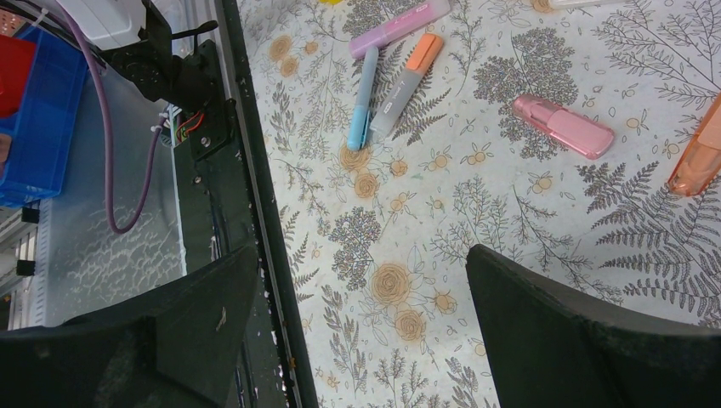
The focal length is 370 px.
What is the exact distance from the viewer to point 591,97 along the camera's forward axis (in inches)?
12.21

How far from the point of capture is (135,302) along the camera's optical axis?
89 mm

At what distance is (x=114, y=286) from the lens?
1.792 ft

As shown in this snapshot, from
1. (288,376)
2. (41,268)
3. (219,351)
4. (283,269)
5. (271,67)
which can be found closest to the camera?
(219,351)

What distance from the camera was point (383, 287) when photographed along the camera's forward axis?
0.355m

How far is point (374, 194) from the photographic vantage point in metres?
0.384

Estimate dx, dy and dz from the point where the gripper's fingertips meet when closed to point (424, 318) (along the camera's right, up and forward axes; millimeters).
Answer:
(55, -81, 181)

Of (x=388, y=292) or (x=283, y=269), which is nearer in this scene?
(x=388, y=292)

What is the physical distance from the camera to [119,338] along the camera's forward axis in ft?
0.217

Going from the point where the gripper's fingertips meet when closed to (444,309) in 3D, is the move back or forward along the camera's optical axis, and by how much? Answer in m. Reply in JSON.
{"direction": "forward", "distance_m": 0.175}

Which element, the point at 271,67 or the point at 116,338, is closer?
the point at 116,338

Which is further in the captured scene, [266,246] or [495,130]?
[266,246]

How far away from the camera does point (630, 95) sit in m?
0.297

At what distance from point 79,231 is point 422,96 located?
62.5cm

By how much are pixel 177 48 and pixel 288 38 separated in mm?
246

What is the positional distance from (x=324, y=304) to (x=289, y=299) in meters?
0.048

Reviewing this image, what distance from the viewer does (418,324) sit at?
1.088ft

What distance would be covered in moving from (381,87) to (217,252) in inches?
11.17

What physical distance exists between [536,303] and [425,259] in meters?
0.255

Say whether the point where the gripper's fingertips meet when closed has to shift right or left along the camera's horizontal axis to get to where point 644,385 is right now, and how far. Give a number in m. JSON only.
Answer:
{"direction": "right", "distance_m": 0.044}

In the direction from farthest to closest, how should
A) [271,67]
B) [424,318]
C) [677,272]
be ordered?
[271,67], [424,318], [677,272]

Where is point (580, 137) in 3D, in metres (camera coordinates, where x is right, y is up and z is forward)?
(0.175, 0.057, 0.295)

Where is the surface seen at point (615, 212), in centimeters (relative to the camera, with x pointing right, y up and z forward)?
(19.5, -0.4, 28.3)

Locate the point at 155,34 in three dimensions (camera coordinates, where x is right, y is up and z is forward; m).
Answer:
(-0.243, 0.202, 0.424)

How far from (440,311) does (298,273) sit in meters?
0.162

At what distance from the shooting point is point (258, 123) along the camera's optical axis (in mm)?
492

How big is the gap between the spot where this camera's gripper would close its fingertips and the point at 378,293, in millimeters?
216
